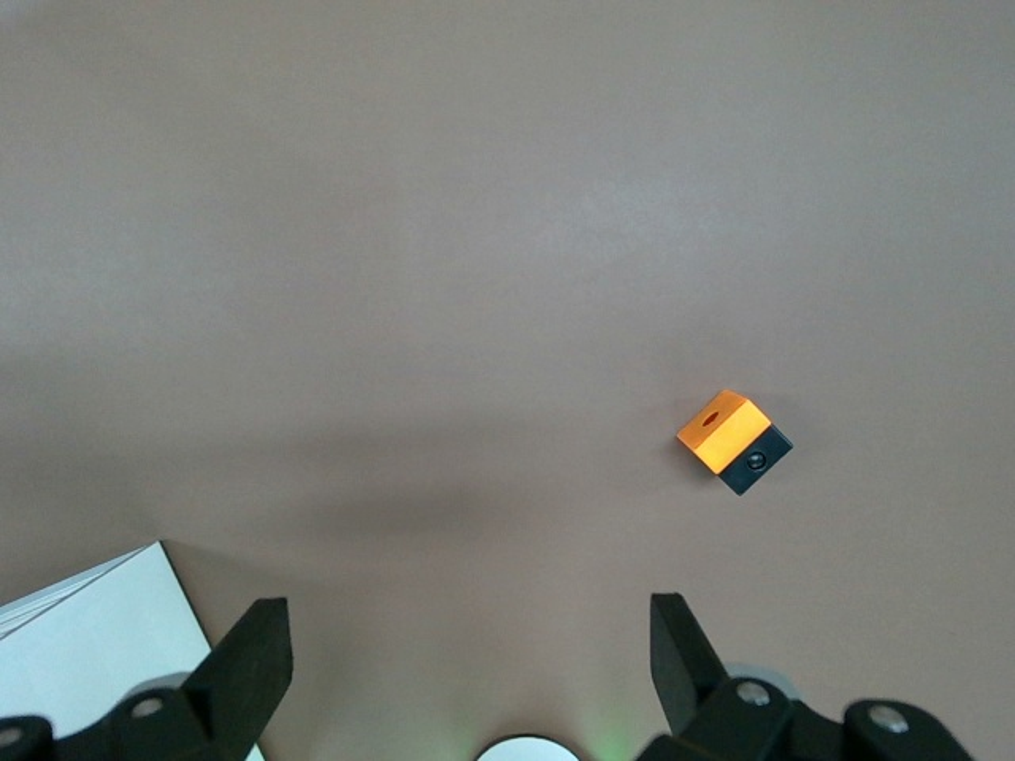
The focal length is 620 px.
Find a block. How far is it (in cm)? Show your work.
Position in the image: (731, 435)
Edges: (703, 408), (767, 472)
Span in pixels = √((767 - 703)² + (472 - 408)²) = 91 px
Physical span ≈ 9.0 cm
Depth = focal length × physical span / span in pixels = 620 × 9.0 / 91 = 61.3 cm
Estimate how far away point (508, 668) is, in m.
0.70
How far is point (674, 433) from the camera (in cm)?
65.5
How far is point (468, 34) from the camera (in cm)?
60.9
